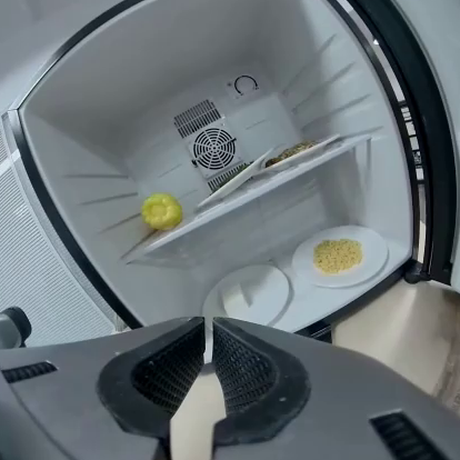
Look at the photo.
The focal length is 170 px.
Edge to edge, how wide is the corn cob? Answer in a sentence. To grasp the corn cob, the gripper must open about 49 millimeters.
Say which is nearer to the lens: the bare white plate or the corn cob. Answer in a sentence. When the bare white plate and the corn cob are compared by distance to the camera, the closer is the corn cob.
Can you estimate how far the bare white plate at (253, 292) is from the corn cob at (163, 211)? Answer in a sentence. The distance separating the corn cob and the bare white plate is roughly 196 millimeters.
